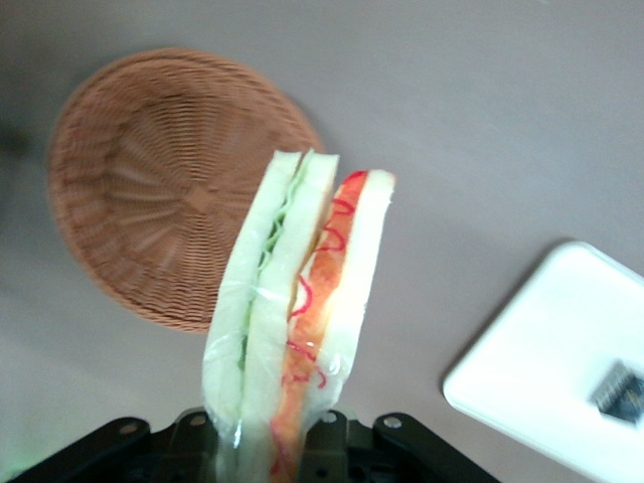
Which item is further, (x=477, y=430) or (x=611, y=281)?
(x=477, y=430)

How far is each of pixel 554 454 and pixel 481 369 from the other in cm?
19.2

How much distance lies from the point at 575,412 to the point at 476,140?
0.405m

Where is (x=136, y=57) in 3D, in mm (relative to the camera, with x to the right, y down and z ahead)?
(-168, -168, 346)

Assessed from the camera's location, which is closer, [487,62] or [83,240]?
[487,62]

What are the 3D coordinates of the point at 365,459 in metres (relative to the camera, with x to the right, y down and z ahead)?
(0.011, 0.055, 0.100)

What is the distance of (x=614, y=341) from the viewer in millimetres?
497

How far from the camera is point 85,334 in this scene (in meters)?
0.514

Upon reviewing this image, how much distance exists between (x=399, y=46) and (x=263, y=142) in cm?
16.8

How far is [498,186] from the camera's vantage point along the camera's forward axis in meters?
0.435

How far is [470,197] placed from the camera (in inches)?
17.32

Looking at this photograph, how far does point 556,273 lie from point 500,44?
0.267 m

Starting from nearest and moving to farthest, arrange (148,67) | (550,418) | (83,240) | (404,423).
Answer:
(404,423)
(148,67)
(83,240)
(550,418)

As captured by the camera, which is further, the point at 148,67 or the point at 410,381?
the point at 410,381

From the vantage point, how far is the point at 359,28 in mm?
385

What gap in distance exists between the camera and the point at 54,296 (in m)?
0.496

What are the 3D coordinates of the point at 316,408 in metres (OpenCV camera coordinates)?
(-0.002, 0.044, 0.107)

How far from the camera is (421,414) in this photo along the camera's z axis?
54.3cm

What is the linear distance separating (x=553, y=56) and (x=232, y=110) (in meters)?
0.329

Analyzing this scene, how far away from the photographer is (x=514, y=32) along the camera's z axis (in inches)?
15.09

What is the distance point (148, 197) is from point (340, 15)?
0.917ft

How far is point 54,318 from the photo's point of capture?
1.663 feet

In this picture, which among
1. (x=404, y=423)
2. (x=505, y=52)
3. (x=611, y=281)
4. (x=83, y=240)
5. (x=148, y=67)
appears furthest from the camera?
(x=611, y=281)
